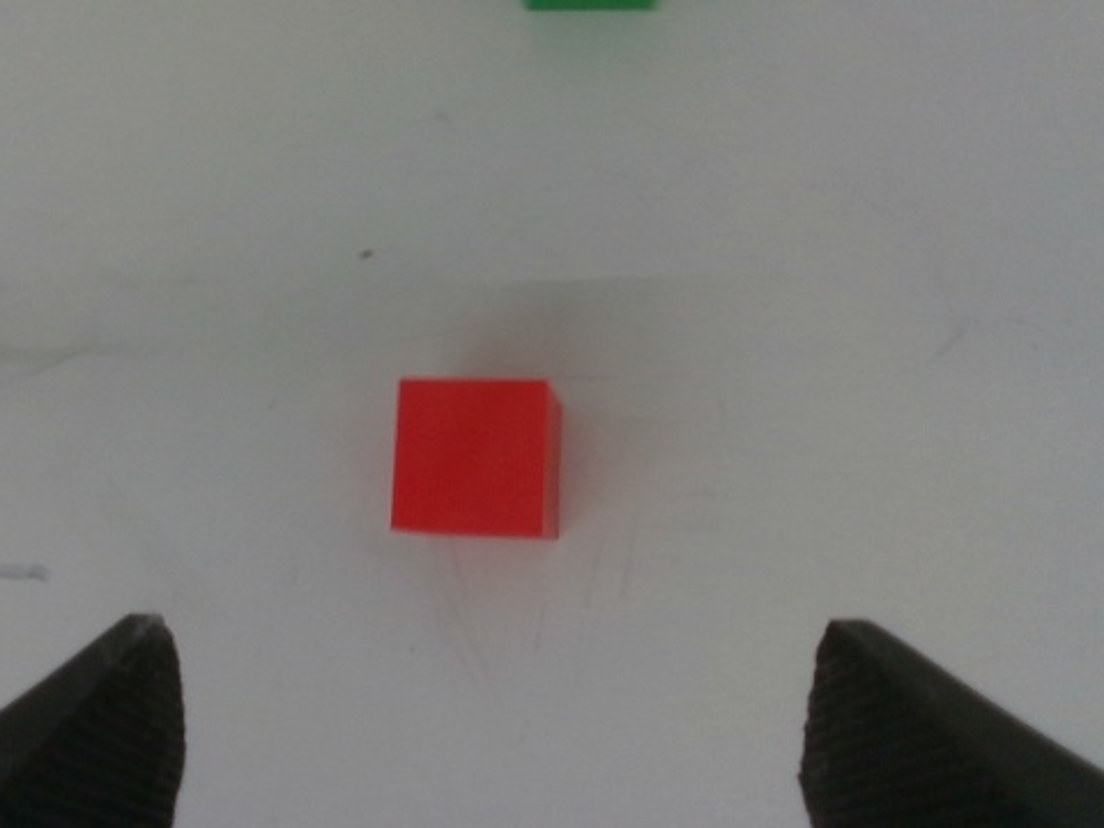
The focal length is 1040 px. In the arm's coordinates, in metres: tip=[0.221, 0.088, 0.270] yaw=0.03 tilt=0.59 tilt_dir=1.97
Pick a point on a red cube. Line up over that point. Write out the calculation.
Red cube: pixel (474, 481)
Going straight down, the gripper lands at: (628, 642)
Error right in the image ≈ -0.044 m
Error up in the image ≈ 0.050 m
Image right, in the arm's axes = (cos(yaw), sin(yaw)) = (cos(0.03), sin(0.03)) = (1.000, 0.030)
Image up, in the arm's axes = (-sin(yaw), cos(yaw)) = (-0.030, 1.000)
Move = error right * image right + error up * image up = -0.044 * (1.000, 0.030) + 0.050 * (-0.030, 1.000) = (-0.045, 0.049) m
Goal = tip + move = (0.221, 0.088) + (-0.045, 0.049) = (0.176, 0.137) m
Distance to move = sqrt((-0.045)^2 + 0.049^2) = 0.067 m
Lined up before the move (within 0.02 m)? 0.067 >= 0.02, so no
